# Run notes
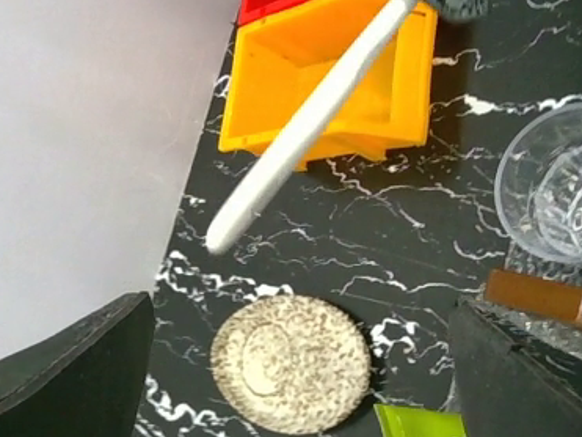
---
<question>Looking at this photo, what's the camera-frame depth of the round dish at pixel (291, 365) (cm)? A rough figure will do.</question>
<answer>52 cm.</answer>
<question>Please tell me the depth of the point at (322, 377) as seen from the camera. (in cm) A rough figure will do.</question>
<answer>50 cm.</answer>
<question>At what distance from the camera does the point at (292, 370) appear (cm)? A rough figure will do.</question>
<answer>52 cm.</answer>
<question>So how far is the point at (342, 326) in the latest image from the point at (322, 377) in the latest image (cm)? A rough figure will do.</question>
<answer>5 cm.</answer>
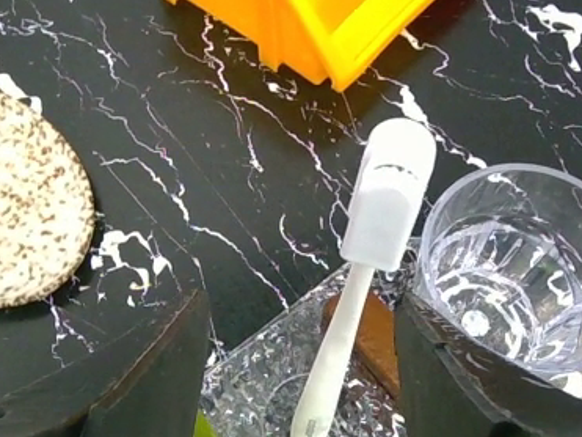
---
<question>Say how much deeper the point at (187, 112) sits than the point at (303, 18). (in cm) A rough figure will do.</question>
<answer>5 cm.</answer>
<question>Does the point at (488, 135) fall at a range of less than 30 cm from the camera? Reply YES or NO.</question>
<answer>NO.</answer>
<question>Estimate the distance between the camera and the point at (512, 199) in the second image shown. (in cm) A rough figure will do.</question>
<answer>25 cm.</answer>
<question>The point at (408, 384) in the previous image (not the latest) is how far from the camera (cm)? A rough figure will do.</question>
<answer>45 cm.</answer>
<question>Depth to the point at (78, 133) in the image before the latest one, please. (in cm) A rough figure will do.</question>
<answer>61 cm.</answer>
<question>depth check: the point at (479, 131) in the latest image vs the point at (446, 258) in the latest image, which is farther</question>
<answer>The point at (479, 131) in the latest image.</answer>
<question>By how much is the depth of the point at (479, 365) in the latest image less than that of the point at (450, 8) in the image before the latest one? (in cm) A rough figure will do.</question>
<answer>8 cm.</answer>
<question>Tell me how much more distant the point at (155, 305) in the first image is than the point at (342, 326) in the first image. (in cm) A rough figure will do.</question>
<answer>20 cm.</answer>
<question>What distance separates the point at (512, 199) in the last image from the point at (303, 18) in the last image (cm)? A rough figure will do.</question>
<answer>14 cm.</answer>
